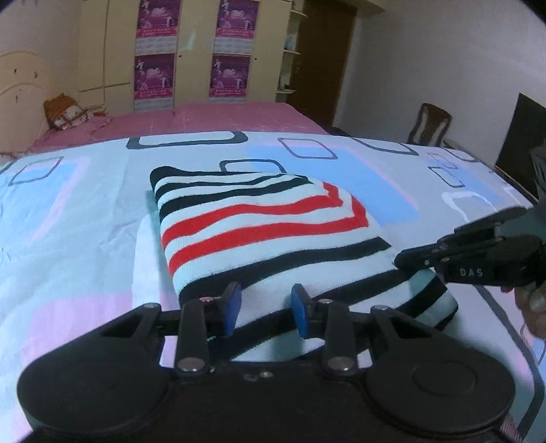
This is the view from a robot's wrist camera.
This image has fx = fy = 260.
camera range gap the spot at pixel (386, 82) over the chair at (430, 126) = 39.1 cm.
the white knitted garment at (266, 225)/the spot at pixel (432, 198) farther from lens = The spot at pixel (432, 198).
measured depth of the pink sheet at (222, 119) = 143.3 cm.
